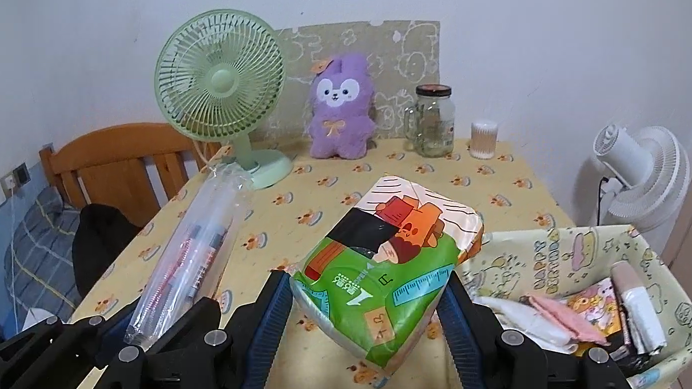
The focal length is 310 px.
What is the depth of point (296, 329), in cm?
28.5
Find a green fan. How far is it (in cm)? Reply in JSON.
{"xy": [220, 75], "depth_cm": 39.7}
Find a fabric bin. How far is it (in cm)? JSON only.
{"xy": [554, 262], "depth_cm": 23.8}
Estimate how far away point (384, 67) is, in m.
0.656
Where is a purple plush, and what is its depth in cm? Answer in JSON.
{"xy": [342, 93], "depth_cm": 60.5}
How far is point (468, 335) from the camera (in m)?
0.080
